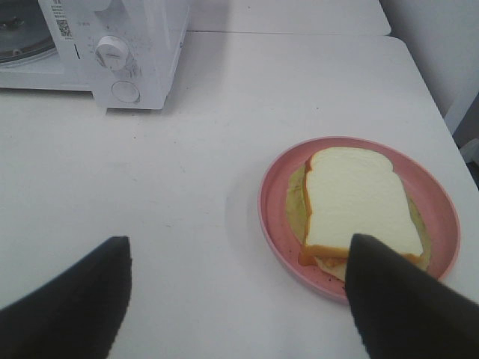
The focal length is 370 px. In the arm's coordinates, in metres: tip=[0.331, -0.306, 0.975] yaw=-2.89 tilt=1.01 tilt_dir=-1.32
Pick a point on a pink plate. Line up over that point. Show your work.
Pink plate: at (273, 199)
Going straight down, the gripper lands: below the picture
Error right in the picture: about 0.049 m
Error up in the picture: about 0.177 m
Picture right, in the arm's axes = (cos(yaw), sin(yaw)) = (cos(-2.89), sin(-2.89)) = (-0.969, -0.249)
Picture up, in the arm's axes = (-sin(yaw), cos(yaw)) = (0.249, -0.969)
Move = error right * picture right + error up * picture up = 0.049 * (-0.969, -0.249) + 0.177 * (0.249, -0.969) = (-0.003, -0.184) m
Target = tip + move = (0.331, -0.306) + (-0.003, -0.184) = (0.328, -0.490) m
Length of the move = sqrt((-0.003)^2 + (-0.184)^2) = 0.184 m
Lined up to begin with (within 0.02 m)? 0.184 >= 0.02, so no
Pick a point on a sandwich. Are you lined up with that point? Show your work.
Sandwich: at (355, 202)
Going straight down, the gripper lands: below the picture
Error right in the picture: about 0.124 m
Error up in the picture: about 0.149 m
Picture right, in the arm's axes = (cos(yaw), sin(yaw)) = (cos(-2.89), sin(-2.89)) = (-0.969, -0.249)
Picture up, in the arm's axes = (-sin(yaw), cos(yaw)) = (0.249, -0.969)
Move = error right * picture right + error up * picture up = 0.124 * (-0.969, -0.249) + 0.149 * (0.249, -0.969) = (-0.083, -0.175) m
Target = tip + move = (0.331, -0.306) + (-0.083, -0.175) = (0.248, -0.481) m
Length of the move = sqrt((-0.083)^2 + (-0.175)^2) = 0.194 m
Lined up (within 0.02 m)? 0.194 >= 0.02, so no
